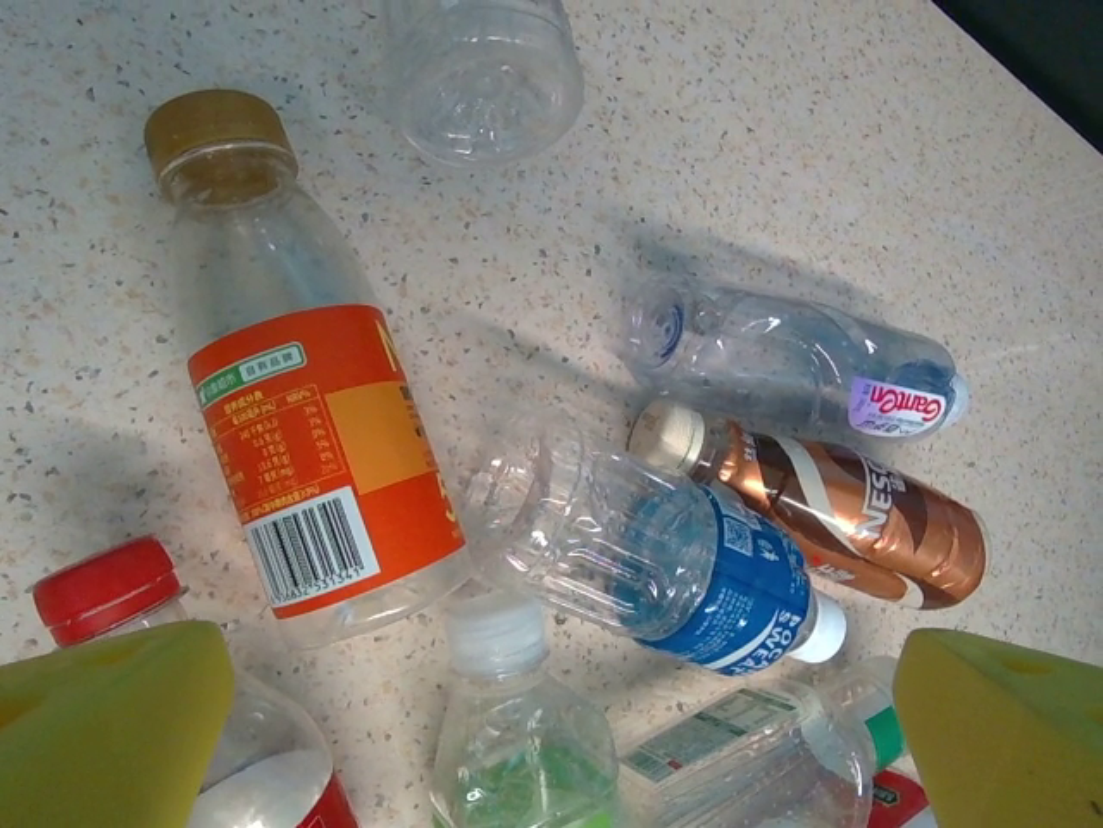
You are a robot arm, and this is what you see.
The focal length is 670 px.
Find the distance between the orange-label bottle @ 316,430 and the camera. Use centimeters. 17.3 cm
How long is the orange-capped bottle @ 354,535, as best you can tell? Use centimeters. 15.6 cm
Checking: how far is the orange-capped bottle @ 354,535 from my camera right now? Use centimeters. 17.2 cm
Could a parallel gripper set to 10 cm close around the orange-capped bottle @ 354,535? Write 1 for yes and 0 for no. 1
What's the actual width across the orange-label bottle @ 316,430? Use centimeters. 5.3 cm
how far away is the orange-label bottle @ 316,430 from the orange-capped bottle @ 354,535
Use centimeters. 2.9 cm
